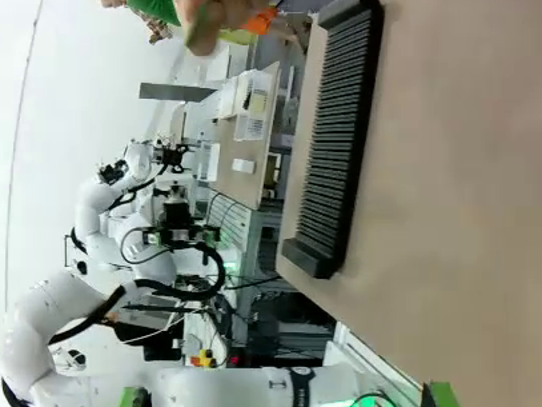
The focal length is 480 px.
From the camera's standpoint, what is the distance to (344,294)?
2.460ft

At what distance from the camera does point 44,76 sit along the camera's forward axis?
477.3 cm

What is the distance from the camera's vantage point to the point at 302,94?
3.466 feet

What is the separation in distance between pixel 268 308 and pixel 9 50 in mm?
4392

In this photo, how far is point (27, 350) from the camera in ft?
2.563

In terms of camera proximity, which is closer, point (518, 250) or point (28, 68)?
point (518, 250)

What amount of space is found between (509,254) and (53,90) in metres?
5.291

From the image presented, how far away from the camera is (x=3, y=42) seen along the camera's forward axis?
14.962 feet

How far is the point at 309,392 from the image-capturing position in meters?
0.884

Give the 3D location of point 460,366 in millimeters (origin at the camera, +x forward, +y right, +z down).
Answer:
(466, 205, 171)

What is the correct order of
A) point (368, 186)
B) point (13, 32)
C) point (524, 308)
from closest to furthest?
point (524, 308) < point (368, 186) < point (13, 32)

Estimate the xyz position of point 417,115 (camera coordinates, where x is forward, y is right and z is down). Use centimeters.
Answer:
(61.6, 19.5, -12.0)

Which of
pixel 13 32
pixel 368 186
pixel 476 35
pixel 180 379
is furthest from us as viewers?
pixel 13 32

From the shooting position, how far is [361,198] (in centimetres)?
73.8

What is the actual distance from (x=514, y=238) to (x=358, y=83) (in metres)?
0.404

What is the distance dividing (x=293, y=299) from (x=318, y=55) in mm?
1433

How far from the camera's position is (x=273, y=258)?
6.752 feet

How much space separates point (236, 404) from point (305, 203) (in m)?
0.401

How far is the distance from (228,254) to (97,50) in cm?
384.9

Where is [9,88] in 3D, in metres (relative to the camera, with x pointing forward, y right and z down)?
(4.677, -2.864, -1.335)

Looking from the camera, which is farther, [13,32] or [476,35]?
[13,32]

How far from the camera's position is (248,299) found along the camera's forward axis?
6.511 feet
